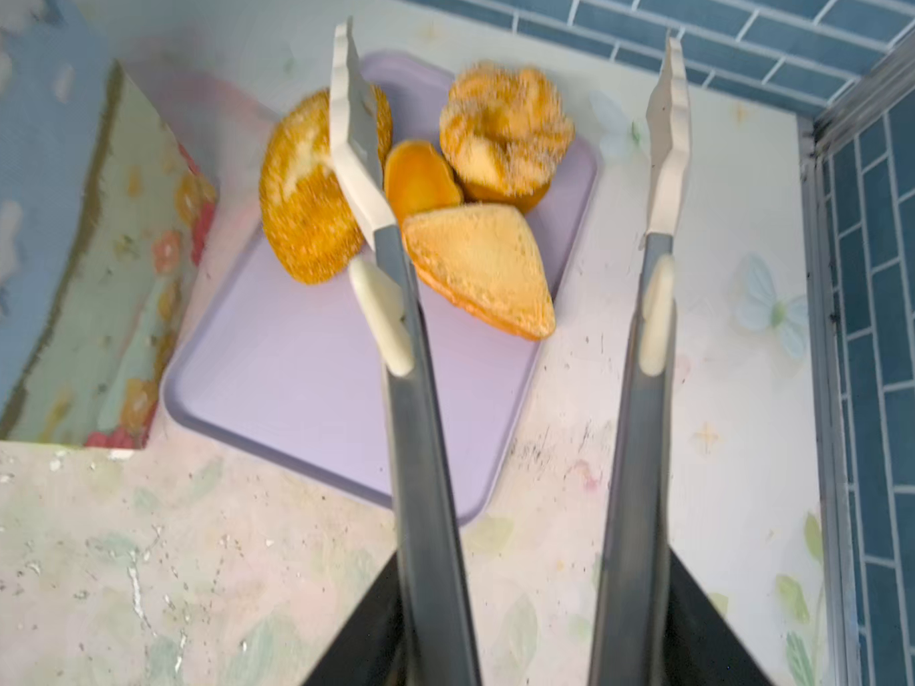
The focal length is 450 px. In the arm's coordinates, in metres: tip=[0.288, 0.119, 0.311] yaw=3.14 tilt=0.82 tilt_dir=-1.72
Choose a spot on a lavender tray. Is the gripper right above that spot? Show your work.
Lavender tray: at (271, 381)
Going straight down, the gripper lands at: (465, 503)
Gap right in the image: about -0.161 m
Gap up in the image: about 0.090 m
Image right, in the arm's axes = (cos(yaw), sin(yaw)) = (cos(3.14), sin(3.14)) = (-1.000, 0.002)
Image up, in the arm's axes = (-sin(yaw), cos(yaw)) = (-0.002, -1.000)
Move = gap right * image right + gap up * image up = -0.161 * (-1.000, 0.002) + 0.090 * (-0.002, -1.000) = (0.161, -0.090) m
Target = tip + move = (0.288, 0.119) + (0.161, -0.090) = (0.449, 0.029) m
Distance to move = sqrt(0.161^2 + (-0.090)^2) = 0.184 m
Lined up (within 0.02 m)? 0.184 >= 0.02, so no
